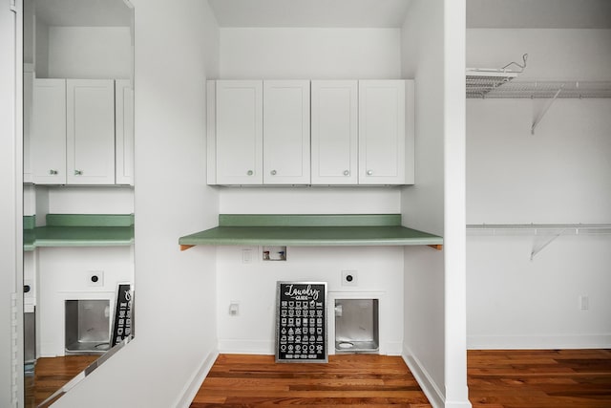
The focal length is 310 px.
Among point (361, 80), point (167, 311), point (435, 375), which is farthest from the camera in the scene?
point (361, 80)

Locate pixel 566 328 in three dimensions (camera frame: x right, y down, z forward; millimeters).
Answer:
(2120, 1008, 2551)

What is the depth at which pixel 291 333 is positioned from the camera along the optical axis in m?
2.36

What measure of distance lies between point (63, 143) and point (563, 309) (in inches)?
134

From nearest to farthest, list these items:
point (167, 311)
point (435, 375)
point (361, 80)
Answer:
1. point (167, 311)
2. point (435, 375)
3. point (361, 80)

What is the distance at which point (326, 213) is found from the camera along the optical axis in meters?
2.53

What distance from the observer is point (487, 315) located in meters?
2.54

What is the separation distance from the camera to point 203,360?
85.4 inches

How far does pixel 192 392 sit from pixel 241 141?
5.34ft

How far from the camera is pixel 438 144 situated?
71.6 inches

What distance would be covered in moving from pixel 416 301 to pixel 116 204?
1.93 metres

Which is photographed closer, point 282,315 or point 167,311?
point 167,311

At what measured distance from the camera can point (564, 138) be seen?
2.55 m

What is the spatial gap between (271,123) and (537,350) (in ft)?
8.99

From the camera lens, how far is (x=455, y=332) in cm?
174

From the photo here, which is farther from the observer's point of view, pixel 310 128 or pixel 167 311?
pixel 310 128

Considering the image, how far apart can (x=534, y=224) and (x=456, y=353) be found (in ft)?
4.74

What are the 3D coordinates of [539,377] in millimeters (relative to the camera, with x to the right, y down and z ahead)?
(1597, 1184, 2141)

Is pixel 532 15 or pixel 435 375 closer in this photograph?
pixel 435 375

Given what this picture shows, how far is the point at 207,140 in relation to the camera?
2219 millimetres

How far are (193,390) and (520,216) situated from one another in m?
2.71

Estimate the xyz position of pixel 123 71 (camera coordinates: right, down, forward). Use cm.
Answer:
(-67, -49, 115)

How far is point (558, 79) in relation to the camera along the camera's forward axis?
254 centimetres
